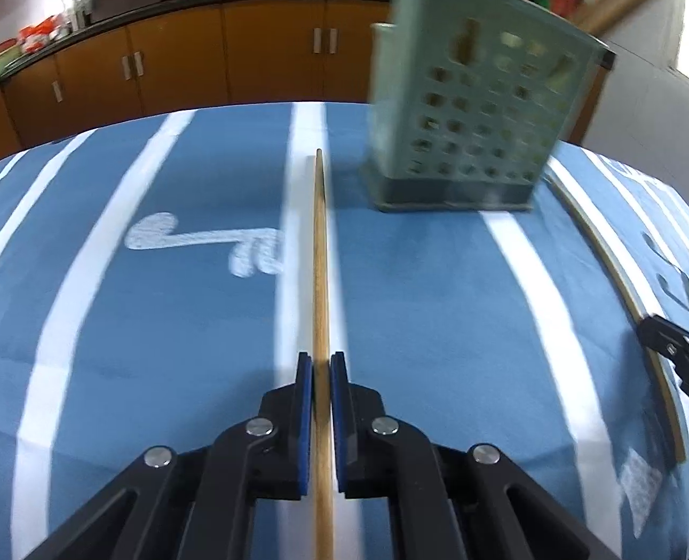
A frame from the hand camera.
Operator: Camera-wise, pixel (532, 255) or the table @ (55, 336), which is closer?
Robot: The table @ (55, 336)
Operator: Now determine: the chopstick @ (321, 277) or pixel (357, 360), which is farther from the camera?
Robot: The chopstick @ (321, 277)
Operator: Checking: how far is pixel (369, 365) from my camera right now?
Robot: 5.2 inches
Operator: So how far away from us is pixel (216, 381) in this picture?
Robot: 4.7 inches
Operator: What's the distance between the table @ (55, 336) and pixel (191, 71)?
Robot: 49.6 inches
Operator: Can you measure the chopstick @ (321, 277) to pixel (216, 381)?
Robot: 2.6 inches
